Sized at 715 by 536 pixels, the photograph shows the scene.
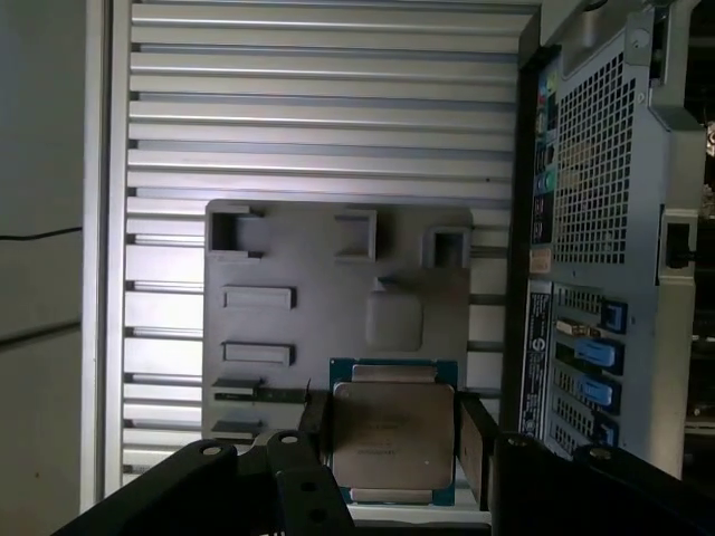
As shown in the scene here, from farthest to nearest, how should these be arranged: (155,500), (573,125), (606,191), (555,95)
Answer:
(555,95), (573,125), (606,191), (155,500)

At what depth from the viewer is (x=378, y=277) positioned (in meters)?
0.361

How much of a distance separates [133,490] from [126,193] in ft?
1.116

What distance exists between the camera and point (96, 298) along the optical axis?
1.218 feet

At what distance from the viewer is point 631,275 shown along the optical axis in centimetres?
21.1

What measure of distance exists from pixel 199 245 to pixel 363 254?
0.142 meters

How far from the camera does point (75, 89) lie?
47.31 inches

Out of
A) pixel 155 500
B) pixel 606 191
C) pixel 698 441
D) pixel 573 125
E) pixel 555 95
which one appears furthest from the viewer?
pixel 698 441

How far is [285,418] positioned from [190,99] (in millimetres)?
276

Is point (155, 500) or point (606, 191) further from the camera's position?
point (606, 191)

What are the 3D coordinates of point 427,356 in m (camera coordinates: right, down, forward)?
(0.056, 0.068, 0.363)

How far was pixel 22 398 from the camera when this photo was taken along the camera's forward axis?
124.1 cm

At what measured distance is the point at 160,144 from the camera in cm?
36.7

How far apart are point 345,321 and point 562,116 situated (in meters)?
0.217

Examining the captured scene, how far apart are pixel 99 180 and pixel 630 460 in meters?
0.405

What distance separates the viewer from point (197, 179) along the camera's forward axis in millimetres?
368

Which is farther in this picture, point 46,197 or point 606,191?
point 46,197

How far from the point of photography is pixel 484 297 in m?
0.366

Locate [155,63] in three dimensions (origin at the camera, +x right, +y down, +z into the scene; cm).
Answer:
(-16.9, -17.5, 36.4)

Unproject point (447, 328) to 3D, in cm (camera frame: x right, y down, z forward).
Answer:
(7.3, 4.5, 36.2)

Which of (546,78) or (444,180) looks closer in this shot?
(546,78)

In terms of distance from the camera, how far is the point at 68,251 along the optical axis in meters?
1.222

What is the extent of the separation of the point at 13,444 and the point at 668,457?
1.596m
